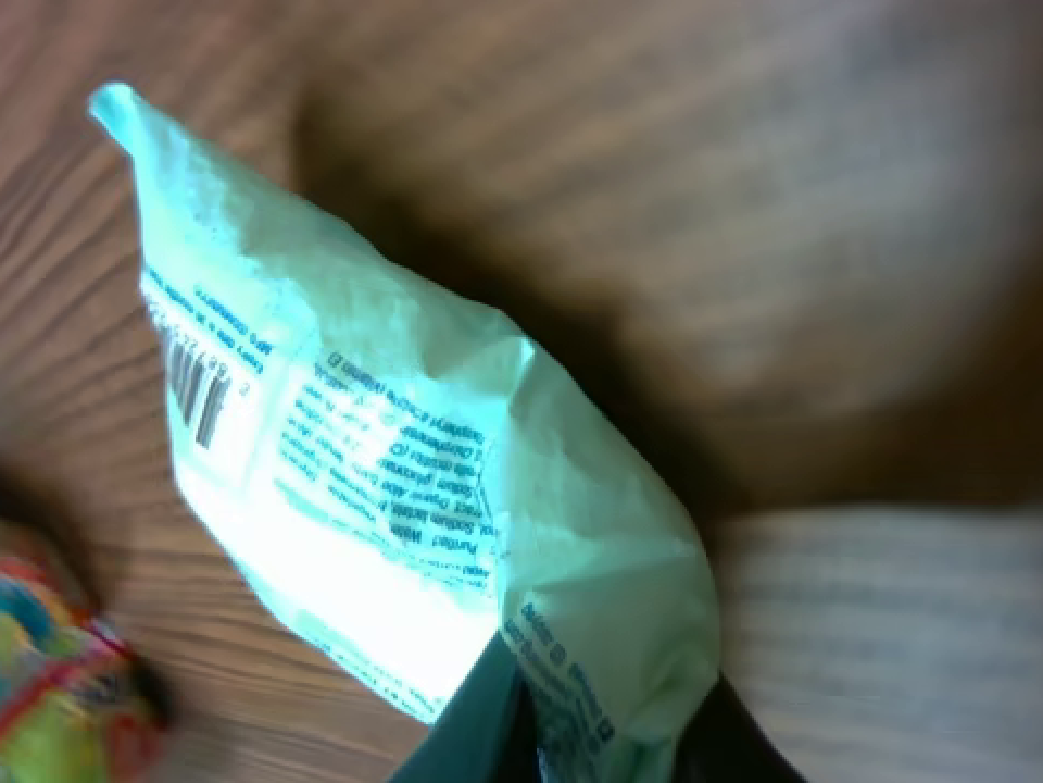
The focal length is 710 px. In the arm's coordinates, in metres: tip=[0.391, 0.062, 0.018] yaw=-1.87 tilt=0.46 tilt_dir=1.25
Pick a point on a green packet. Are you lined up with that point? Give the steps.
Green packet: at (440, 512)
Going straight down, the gripper lands at: (666, 542)
Error right in the image ≈ -0.020 m
Error up in the image ≈ 0.018 m
Image right, in the arm's axes = (cos(yaw), sin(yaw)) = (cos(-1.87), sin(-1.87)) = (-0.295, -0.956)
Image up, in the arm's axes = (-sin(yaw), cos(yaw)) = (0.956, -0.295)
Move = error right × image right + error up × image up = -0.020 × (-0.295, -0.956) + 0.018 × (0.956, -0.295) = (0.023, 0.014) m
Goal = tip + move = (0.391, 0.062) + (0.023, 0.014) = (0.414, 0.076) m
Length of the move = √(0.023² + 0.014²) = 0.027 m
Lined up (within 0.02 m)? 0.027 ≥ 0.02, so no
